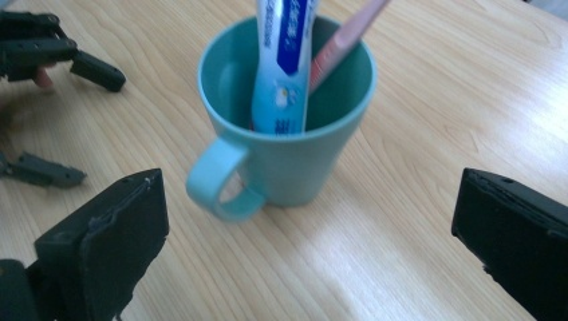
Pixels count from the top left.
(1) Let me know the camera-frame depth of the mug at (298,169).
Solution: about 6 inches
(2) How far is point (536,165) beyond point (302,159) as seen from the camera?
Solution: about 3 inches
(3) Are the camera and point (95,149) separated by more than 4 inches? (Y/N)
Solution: Y
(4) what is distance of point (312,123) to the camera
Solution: about 9 inches
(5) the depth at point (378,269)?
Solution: about 7 inches
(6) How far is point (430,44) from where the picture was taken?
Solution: about 12 inches
